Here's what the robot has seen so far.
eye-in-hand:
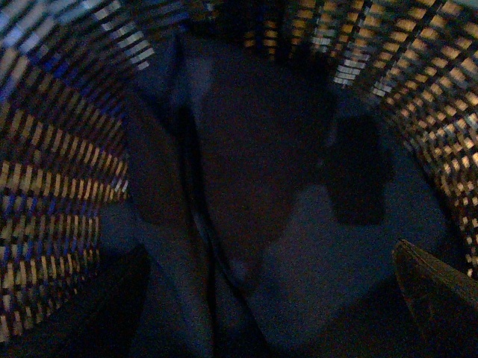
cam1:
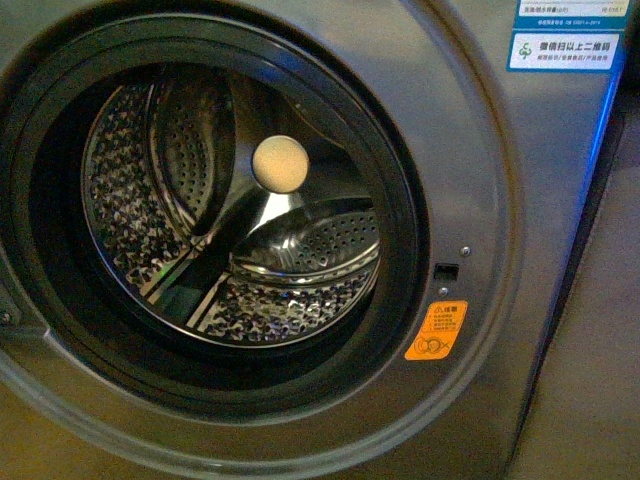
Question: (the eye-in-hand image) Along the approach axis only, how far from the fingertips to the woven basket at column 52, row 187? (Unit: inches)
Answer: 4.1

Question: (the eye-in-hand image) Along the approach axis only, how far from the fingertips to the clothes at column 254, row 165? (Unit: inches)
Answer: 4.0

